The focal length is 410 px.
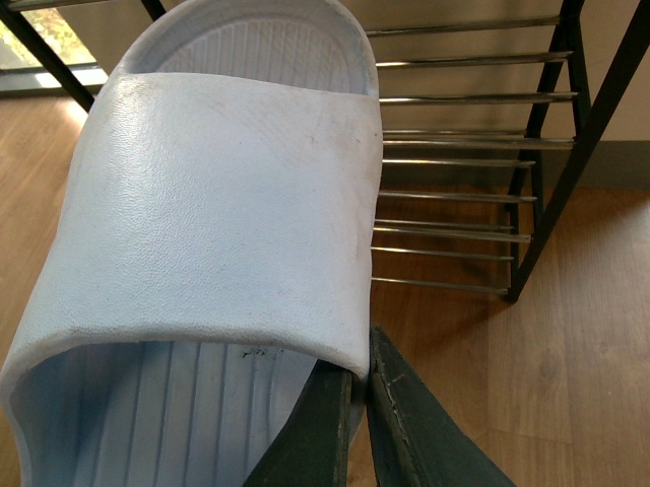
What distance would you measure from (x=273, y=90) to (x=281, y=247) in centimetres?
4.4

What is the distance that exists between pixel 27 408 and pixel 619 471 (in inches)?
25.45

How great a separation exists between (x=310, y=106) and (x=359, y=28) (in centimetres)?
4.3

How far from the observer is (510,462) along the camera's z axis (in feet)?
1.73

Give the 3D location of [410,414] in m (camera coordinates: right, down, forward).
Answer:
(0.014, 0.028, 0.068)

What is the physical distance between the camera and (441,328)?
0.62 meters

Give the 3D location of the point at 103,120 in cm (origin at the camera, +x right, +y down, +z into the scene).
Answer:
(-5.5, -3.2, 9.9)

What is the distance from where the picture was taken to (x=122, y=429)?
0.12m

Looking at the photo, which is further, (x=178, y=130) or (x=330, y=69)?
(x=330, y=69)

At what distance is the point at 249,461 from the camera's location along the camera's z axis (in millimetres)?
117

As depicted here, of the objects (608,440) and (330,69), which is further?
(608,440)

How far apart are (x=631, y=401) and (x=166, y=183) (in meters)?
0.67

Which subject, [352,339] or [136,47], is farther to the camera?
[136,47]

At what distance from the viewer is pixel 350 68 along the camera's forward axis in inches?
5.06

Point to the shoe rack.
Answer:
(458, 161)

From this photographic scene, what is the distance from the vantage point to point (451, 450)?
0.201 feet

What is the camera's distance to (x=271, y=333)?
73mm

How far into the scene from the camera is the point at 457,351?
60.1 centimetres
